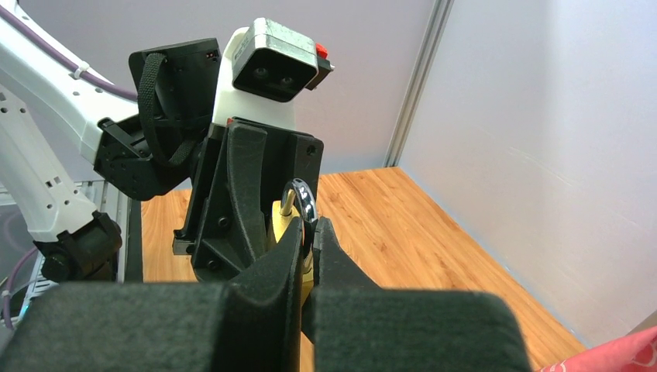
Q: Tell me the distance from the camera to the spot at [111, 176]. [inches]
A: 11 inches
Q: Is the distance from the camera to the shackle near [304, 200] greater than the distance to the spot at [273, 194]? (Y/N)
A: N
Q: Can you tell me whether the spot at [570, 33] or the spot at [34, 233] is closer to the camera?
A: the spot at [34, 233]
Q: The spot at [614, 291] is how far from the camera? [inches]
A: 22 inches
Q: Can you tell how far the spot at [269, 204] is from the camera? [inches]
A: 8 inches
